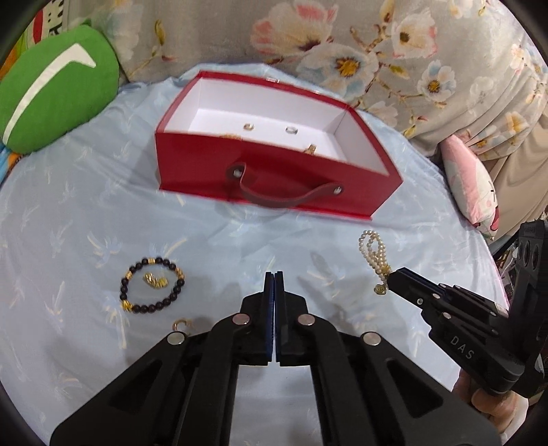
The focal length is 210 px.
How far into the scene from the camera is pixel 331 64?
41.6cm

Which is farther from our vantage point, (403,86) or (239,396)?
(403,86)

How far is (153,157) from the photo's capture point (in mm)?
270

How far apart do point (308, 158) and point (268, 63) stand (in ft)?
1.256

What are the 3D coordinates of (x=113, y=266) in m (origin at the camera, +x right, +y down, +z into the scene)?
(-0.167, 0.045, 0.170)

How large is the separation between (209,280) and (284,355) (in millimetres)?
150

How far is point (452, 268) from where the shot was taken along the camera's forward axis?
0.323 metres

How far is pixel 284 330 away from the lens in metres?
0.073

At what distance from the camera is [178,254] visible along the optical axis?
202 millimetres

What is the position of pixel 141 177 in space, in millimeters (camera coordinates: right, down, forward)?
(-180, -61, 244)

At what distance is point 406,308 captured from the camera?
0.238m

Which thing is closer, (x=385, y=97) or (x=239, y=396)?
(x=239, y=396)

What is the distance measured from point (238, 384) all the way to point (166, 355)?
13.5 centimetres

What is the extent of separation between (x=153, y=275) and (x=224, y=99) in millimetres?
354

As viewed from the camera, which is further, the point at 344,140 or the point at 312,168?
the point at 344,140

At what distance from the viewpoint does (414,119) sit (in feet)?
1.769

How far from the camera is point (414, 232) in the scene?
0.347 metres
